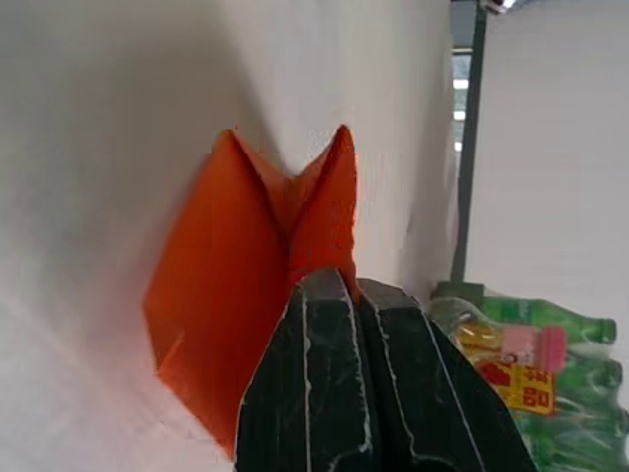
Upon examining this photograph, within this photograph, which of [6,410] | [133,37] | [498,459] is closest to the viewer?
[498,459]

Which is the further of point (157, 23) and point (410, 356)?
point (157, 23)

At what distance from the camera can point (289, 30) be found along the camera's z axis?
18.9 centimetres

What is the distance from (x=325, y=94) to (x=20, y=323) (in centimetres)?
16.2

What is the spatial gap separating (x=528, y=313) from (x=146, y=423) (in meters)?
0.518

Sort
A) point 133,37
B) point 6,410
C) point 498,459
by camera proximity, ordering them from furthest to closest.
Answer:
point 133,37, point 6,410, point 498,459

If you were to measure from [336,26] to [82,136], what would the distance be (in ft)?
0.528

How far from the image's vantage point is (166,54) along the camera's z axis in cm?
12.2

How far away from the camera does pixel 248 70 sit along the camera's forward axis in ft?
0.529

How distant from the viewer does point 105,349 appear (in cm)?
10.8

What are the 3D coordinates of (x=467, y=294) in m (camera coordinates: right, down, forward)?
(0.154, 0.058, 0.592)

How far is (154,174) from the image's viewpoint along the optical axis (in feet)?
0.390

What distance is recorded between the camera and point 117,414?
0.368 feet

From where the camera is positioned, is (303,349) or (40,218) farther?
(40,218)

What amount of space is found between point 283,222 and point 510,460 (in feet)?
0.336

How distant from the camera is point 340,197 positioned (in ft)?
0.425

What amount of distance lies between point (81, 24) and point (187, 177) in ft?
0.139

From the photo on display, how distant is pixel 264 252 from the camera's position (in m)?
0.147

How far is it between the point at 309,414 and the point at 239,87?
113mm

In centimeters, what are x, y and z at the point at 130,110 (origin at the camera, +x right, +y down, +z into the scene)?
(-3.5, -2.4, 11.1)

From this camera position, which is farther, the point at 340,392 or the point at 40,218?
the point at 40,218

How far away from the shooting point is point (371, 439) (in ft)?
0.195

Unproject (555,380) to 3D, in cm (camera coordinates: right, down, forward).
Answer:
(21.9, 13.1, 53.4)
